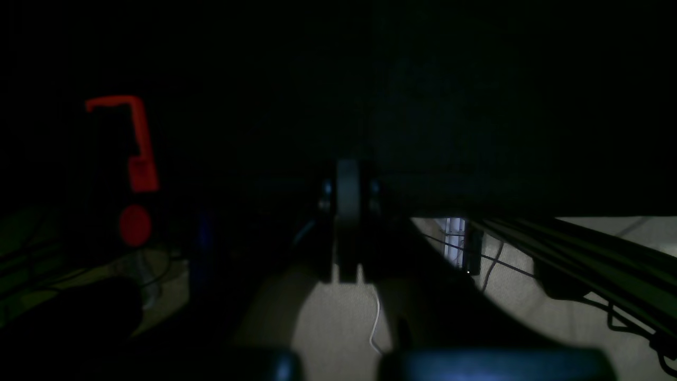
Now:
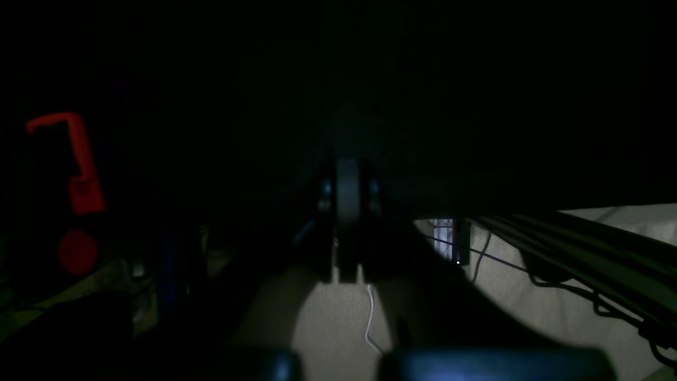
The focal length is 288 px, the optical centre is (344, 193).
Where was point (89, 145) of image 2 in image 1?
[147, 128]
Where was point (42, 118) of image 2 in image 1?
[107, 100]
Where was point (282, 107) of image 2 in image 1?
[329, 102]
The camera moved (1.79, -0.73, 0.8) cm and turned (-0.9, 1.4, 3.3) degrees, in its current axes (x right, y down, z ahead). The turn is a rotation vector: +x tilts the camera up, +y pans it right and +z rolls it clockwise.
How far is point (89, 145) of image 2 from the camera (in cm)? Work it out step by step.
In image 1: (147, 128)
Lens distortion: small
Without the rotation = (147, 128) rotated by (0.9, -1.4, -3.3) degrees = (132, 134)
Parallax in x = 132 - 89 = 43 px
Pixels from centre = 132 - 344 = -212 px
Depth = (focal length × move right - pixels from centre × move ahead) / parallax = (288 × 1.79 - (-212) × 0.8) / 43 = (515.52 - (-169.6)) / 43 = 685.12 / 43 = 15.9 cm
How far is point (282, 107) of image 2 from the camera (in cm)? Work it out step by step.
In image 1: (329, 102)
Lens distortion: small
Without the rotation = (329, 102) rotated by (0.9, -1.4, -3.3) degrees = (316, 98)
Parallax in x = 316 - 282 = 34 px
Pixels from centre = 316 - 344 = -28 px
Depth = (focal length × move right - pixels from centre × move ahead) / parallax = (288 × 1.79 - (-28) × 0.8) / 34 = (515.52 - (-22.4)) / 34 = 537.92 / 34 = 15.8 cm
